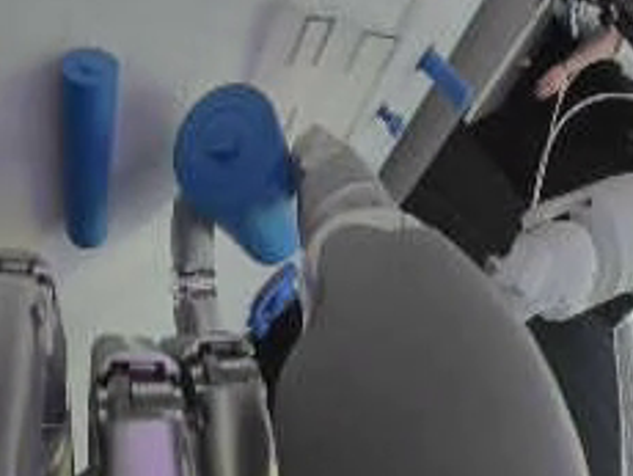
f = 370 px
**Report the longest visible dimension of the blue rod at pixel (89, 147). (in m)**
Estimated 0.048 m.

